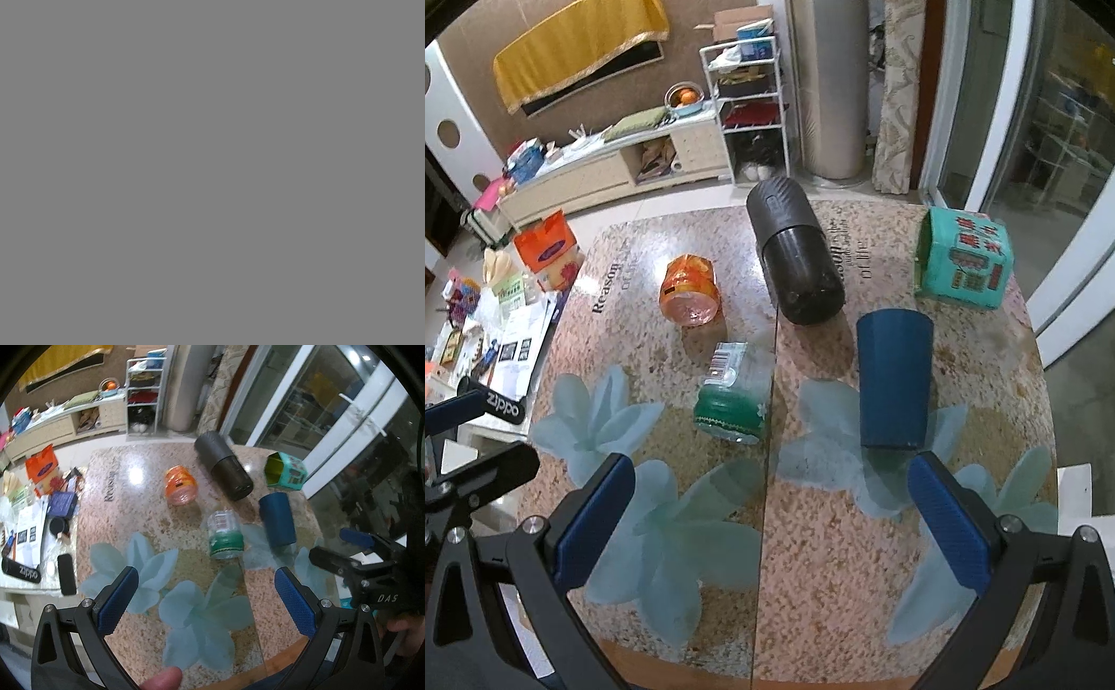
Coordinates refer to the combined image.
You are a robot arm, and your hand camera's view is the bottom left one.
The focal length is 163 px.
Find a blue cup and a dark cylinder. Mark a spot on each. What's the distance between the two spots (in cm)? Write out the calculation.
Blue cup: pixel (278, 520), depth: about 30.5 cm
Dark cylinder: pixel (222, 465), depth: about 31.8 cm
Difference across the image: about 15.7 cm
Depth difference = 31.8 - 30.5 = 1.3 cm
Distance = sqrt(difference across the image^2 + depth difference^2) = sqrt(15.7^2 + 1.3^2) = 15.8 cm
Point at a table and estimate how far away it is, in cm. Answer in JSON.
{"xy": [149, 473], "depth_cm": 33.2}
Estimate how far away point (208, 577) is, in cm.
27.2
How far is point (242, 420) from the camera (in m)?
1.399
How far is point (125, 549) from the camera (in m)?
0.252
